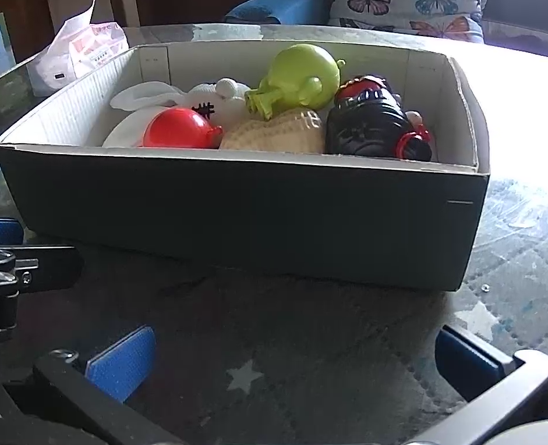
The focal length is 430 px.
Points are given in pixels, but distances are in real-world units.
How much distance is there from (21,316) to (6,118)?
350 millimetres

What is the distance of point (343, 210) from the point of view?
0.627 ft

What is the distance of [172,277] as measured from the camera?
0.23m

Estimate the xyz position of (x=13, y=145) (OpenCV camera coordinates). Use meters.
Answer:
(-0.157, -0.046, 0.225)

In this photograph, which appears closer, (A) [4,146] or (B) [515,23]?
(A) [4,146]

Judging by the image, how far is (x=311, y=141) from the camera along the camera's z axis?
0.26 m

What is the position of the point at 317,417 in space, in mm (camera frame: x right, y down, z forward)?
(17, 81, 166)

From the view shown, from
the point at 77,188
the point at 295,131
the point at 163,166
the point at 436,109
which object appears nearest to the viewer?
the point at 163,166

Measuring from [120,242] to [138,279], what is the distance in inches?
1.11

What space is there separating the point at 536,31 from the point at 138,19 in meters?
2.12

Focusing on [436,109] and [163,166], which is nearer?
[163,166]

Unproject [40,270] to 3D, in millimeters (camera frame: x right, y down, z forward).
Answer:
(-91, 19, 152)

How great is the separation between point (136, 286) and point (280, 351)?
90mm

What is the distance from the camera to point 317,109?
0.28m

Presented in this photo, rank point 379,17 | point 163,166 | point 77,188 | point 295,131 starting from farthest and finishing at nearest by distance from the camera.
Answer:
point 379,17, point 295,131, point 77,188, point 163,166

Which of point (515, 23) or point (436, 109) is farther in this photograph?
point (515, 23)

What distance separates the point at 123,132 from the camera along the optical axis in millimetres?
323

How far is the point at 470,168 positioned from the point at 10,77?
2.343 ft

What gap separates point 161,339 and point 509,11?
1.86m

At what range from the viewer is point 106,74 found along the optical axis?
13.07 inches

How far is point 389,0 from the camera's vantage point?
142.5 centimetres

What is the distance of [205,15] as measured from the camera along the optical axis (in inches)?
90.32

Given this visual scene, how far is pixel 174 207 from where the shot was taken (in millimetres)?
215
